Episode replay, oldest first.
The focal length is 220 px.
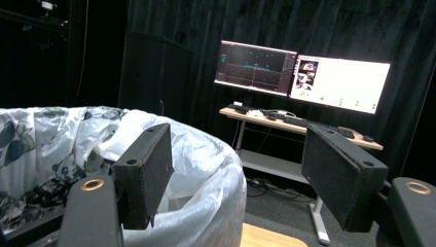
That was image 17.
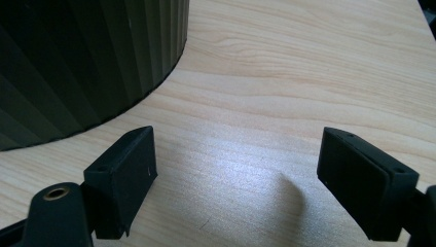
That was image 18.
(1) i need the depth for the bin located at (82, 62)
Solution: approx. 0.08 m
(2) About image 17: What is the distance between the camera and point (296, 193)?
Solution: approx. 2.04 m
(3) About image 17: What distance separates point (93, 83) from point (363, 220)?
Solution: approx. 1.63 m
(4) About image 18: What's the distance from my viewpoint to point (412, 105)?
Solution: approx. 0.15 m
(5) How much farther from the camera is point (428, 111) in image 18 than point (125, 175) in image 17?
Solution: 0.08 m
